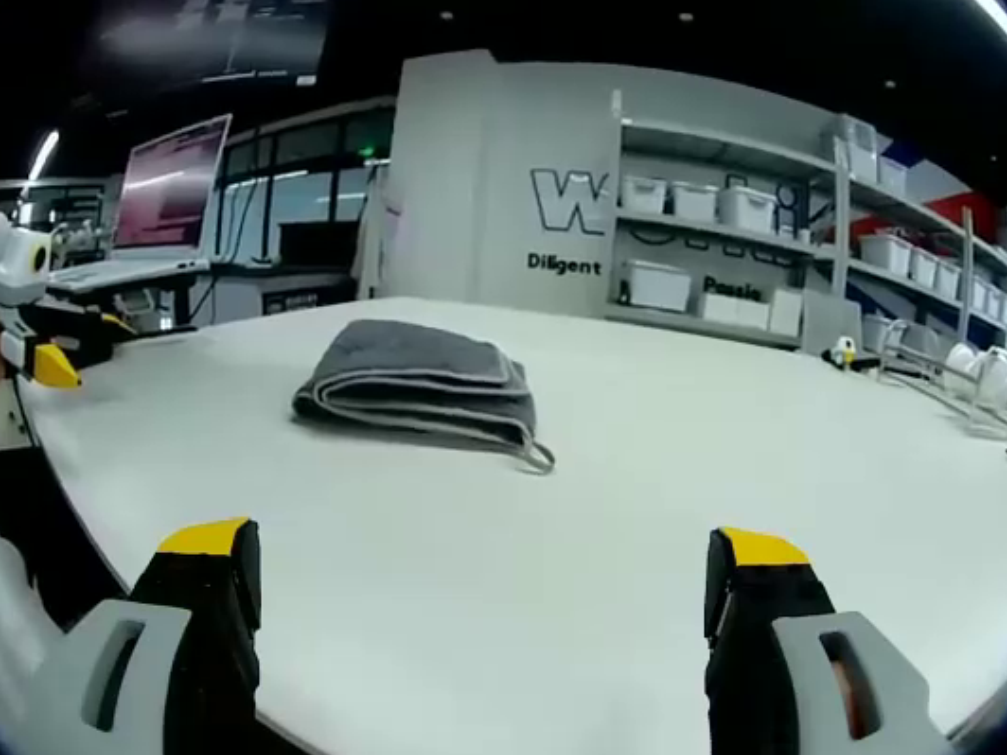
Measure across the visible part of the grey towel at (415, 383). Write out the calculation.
True size ≈ 18.1 cm
Opposite edges: (321, 362), (535, 410)
Apparent size = √((535 − 321)² + (410 − 362)²) = 219 px
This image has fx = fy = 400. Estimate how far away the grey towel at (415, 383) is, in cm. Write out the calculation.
Depth = focal length × true size / apparent size = 400 × 18.1 / 219 = 33.1 cm
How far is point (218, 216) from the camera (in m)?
4.304
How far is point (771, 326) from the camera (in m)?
2.001
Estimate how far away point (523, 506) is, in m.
0.235
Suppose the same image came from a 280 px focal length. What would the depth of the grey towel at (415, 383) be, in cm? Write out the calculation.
Depth = focal length × true size / apparent size = 280 × 18.1 / 219 = 23.1 cm
